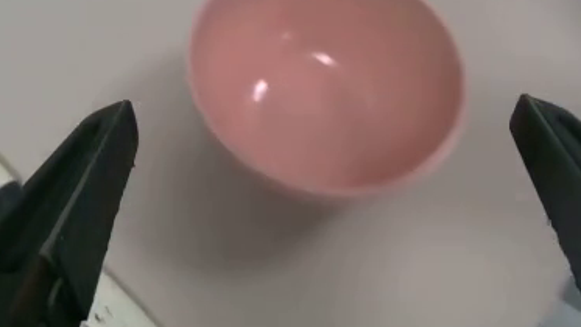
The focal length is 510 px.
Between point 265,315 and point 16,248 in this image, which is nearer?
point 16,248

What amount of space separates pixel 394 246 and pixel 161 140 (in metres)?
0.154

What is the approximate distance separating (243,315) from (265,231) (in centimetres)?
4.8

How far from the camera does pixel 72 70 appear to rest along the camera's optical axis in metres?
0.321

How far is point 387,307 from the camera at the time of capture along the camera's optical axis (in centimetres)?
28.7

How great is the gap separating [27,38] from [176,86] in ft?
0.340

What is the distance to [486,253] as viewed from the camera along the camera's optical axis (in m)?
0.312

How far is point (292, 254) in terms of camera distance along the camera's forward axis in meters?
0.292

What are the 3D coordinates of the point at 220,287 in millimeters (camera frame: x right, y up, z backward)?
(-38, -67, -278)

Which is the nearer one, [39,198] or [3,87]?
[39,198]

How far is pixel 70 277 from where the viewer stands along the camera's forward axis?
0.288 feet

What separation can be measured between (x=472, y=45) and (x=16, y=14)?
32.9 centimetres

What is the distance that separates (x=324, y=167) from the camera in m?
0.313

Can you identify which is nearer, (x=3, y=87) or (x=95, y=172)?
(x=95, y=172)

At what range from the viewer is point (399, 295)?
29.1 cm

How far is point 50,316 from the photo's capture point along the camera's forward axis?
0.271 feet

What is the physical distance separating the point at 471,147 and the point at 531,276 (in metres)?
0.090

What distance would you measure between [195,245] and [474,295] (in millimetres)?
163

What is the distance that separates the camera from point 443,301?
0.965ft

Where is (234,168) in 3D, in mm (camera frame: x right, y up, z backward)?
(-34, -3, -309)

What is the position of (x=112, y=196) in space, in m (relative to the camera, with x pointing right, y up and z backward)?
(-0.039, -0.007, -0.112)
